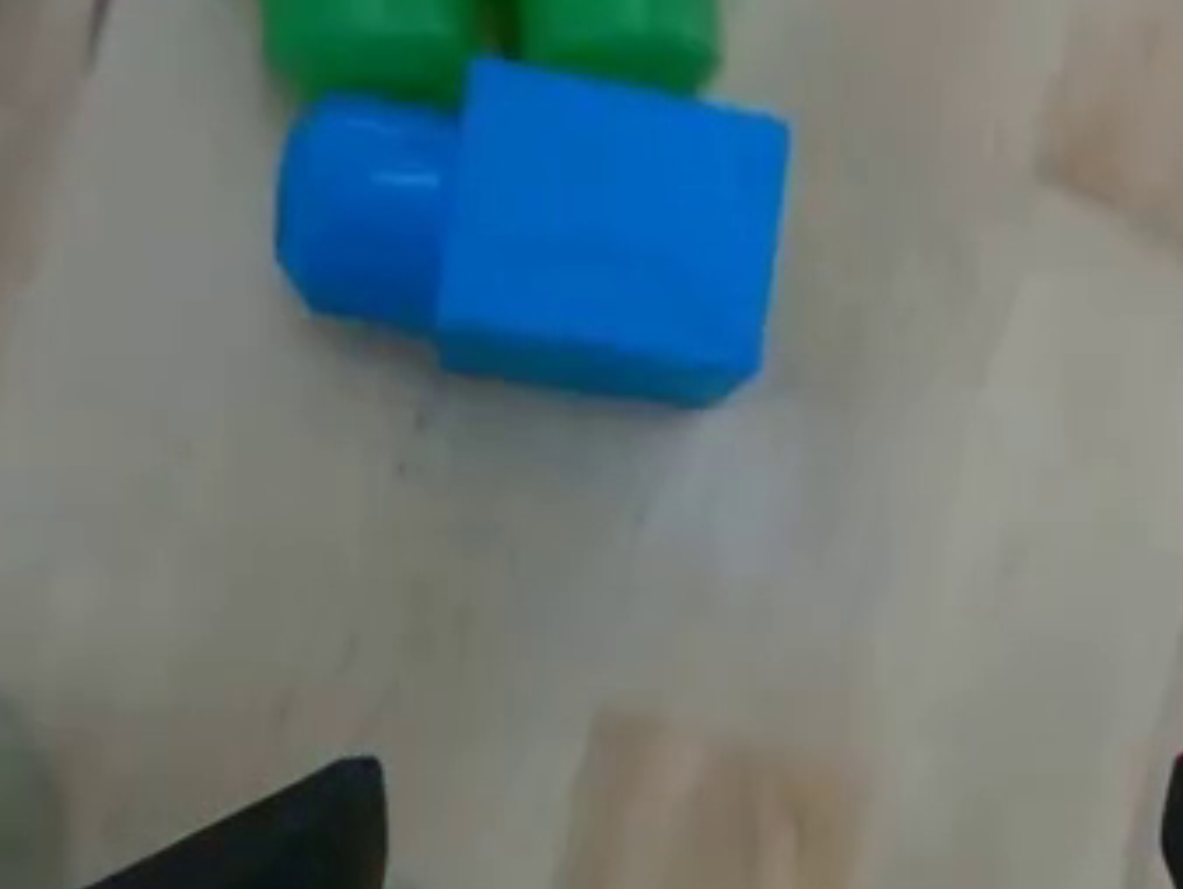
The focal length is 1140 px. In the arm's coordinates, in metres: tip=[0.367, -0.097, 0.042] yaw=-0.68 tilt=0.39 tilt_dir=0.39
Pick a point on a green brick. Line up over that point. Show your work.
Green brick: at (369, 15)
Going straight down, the gripper lands at: (677, 731)
Gap right in the picture ≈ -0.041 m
Gap up in the picture ≈ 0.087 m
Picture right, in the arm's axes = (cos(yaw), sin(yaw)) = (cos(-0.68), sin(-0.68)) = (0.778, -0.629)
Picture up, in the arm's axes = (-sin(yaw), cos(yaw)) = (0.629, 0.778)
Move = gap right × picture right + gap up × picture up = -0.041 × (0.778, -0.629) + 0.087 × (0.629, 0.778) = (0.023, 0.093) m
Target = tip + move = (0.367, -0.097) + (0.023, 0.093) = (0.390, -0.004) m
Distance to move = √(0.023² + 0.093²) = 0.096 m
Lined up before moving (within 0.02 m)? 0.096 ≥ 0.02, so no
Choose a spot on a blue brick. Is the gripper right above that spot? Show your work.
Blue brick: at (544, 229)
Going straight down, the gripper lands at: (677, 731)
Gap right in the picture ≈ -0.020 m
Gap up in the picture ≈ 0.062 m
Picture right, in the arm's axes = (cos(yaw), sin(yaw)) = (cos(-0.68), sin(-0.68)) = (0.778, -0.629)
Picture up, in the arm's axes = (-sin(yaw), cos(yaw)) = (0.629, 0.778)
Move = gap right × picture right + gap up × picture up = -0.020 × (0.778, -0.629) + 0.062 × (0.629, 0.778) = (0.023, 0.061) m
Target = tip + move = (0.367, -0.097) + (0.023, 0.061) = (0.390, -0.036) m
Distance to move = √(0.023² + 0.061²) = 0.065 m
Lined up (within 0.02 m)? 0.065 ≥ 0.02, so no
